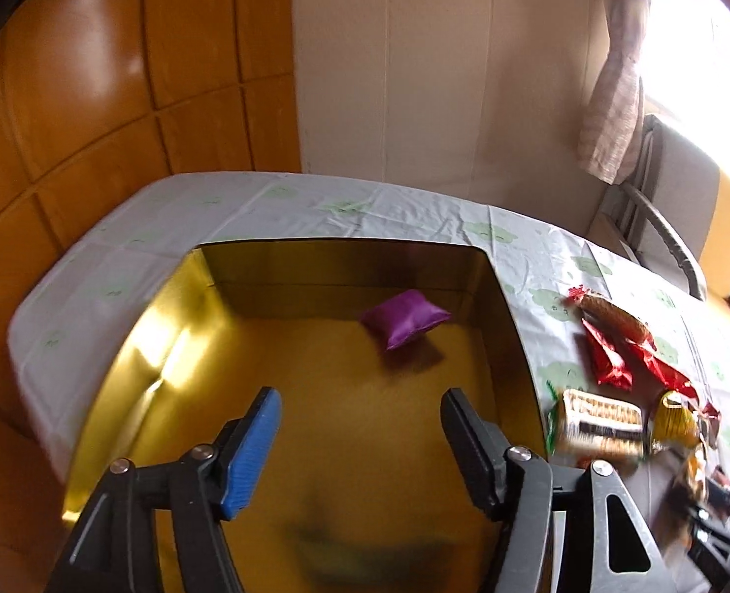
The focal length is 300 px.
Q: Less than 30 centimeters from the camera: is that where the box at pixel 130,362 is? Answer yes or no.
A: yes
